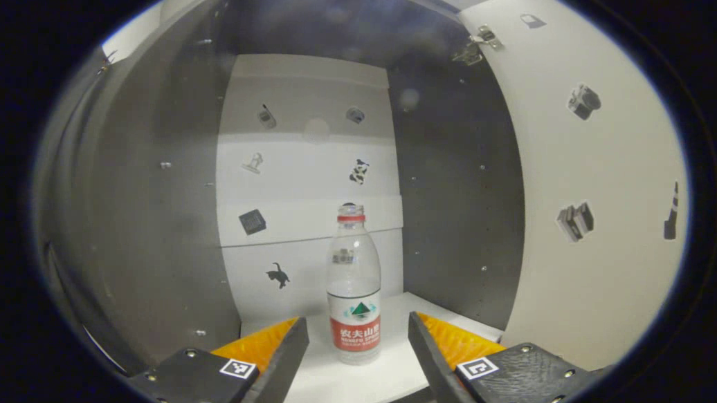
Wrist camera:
**Question:** Estimate the true distance between the surface at (518,124) and the surface at (539,183). Reply in plain English.
**Answer:** Around 97 mm, point to point.

**Question:** Identify the one closer to the camera: the surface at (336,86) or the surface at (488,270). Reply in plain English.
**Answer:** The surface at (488,270) is closer.

**Question:** Tell me the distance from the viewpoint to the surface at (245,222). Reply in plain English.
**Answer:** Estimated at 345 mm.

**Question:** The surface at (518,124) is how far from the camera? Reply in plain English.
**Answer:** Roughly 230 mm from the viewpoint.

**Question:** How far does the camera sit from the surface at (539,183)? Reply in plain English.
**Answer:** It's 211 mm away.

**Question:** What's the distance to the surface at (305,273) from the camera position? Reply in plain English.
**Answer:** The camera is 381 mm from the surface at (305,273).

